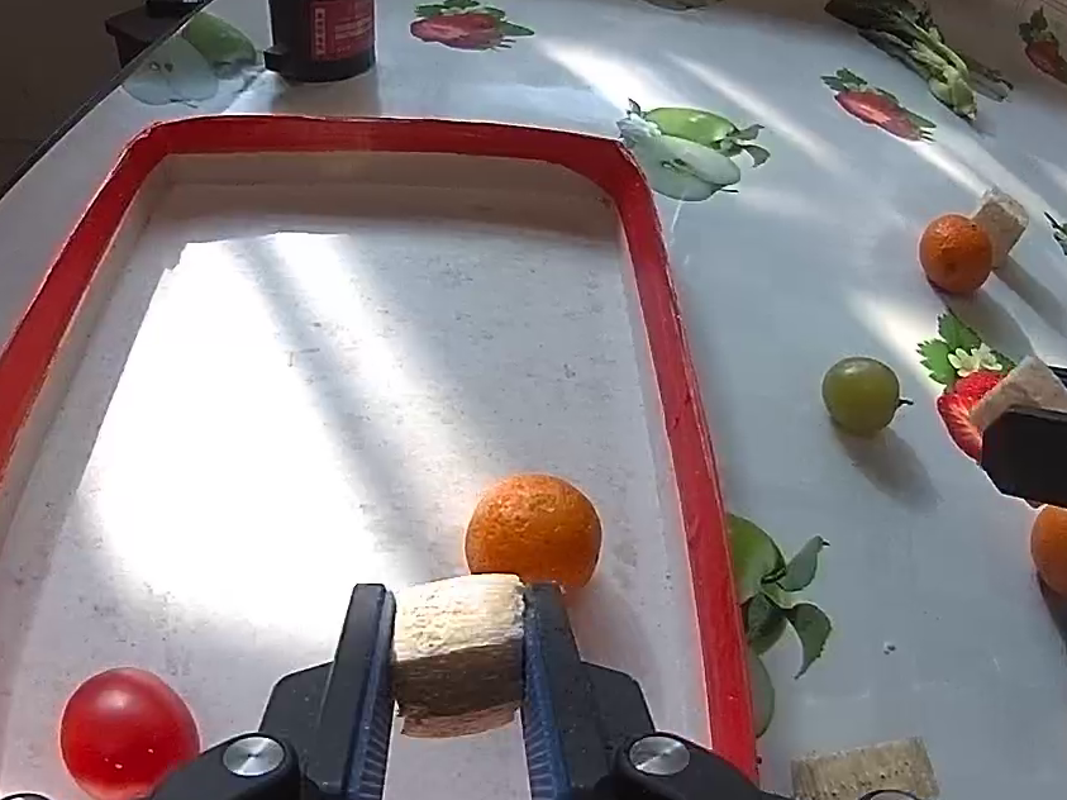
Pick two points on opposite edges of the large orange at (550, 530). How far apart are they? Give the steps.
True span ≈ 3.3 cm
Edges: (470, 517), (601, 539)
Span in the image = sqrt((601 - 470)^2 + (539 - 517)^2) = 133 px
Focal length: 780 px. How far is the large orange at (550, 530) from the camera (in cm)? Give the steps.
Depth = focal length * true span / span in the image = 780 * 3.3 / 133 = 19.4 cm
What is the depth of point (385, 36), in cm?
43.4
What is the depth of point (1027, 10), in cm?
53.7
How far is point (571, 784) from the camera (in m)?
0.078
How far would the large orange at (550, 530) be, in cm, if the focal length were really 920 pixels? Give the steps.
Depth = focal length * true span / span in the image = 920 * 3.3 / 133 = 22.8 cm
